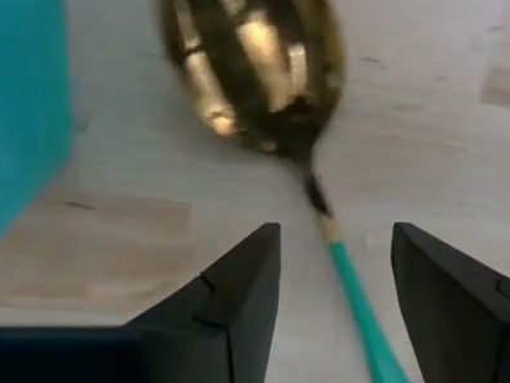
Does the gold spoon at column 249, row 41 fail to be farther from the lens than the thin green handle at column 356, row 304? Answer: yes
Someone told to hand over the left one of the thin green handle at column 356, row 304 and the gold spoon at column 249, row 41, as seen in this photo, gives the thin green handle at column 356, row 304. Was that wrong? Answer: yes
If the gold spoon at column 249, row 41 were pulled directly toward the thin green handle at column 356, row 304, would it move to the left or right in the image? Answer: right
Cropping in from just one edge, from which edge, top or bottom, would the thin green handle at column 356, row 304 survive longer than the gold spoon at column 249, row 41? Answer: top
